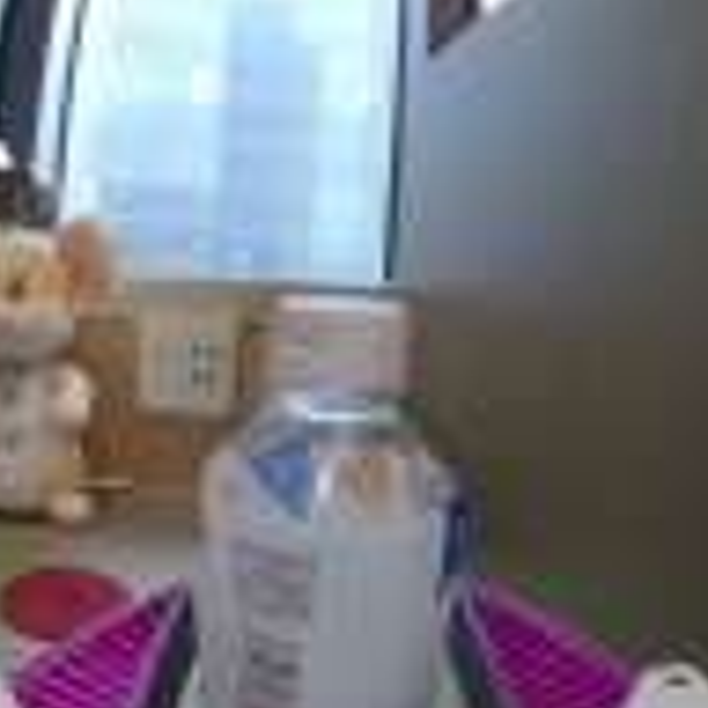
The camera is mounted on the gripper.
Estimate the distance between the camera and the point at (x=564, y=431). Reply in plain English.
29.6 centimetres.
How far away from the viewer does the point at (x=682, y=3) sit? Reply in plain English.
Approximately 18.9 centimetres.
distance from camera to the point at (x=18, y=571)? Reply in plain English.
Maybe 39.4 centimetres.
At what distance from the camera does the point at (x=11, y=424) appear? Reply in plain English.
The depth is 46.5 centimetres.
What's the distance to the point at (x=3, y=291) from the camera position? Reply in plain English.
Approximately 45.6 centimetres.
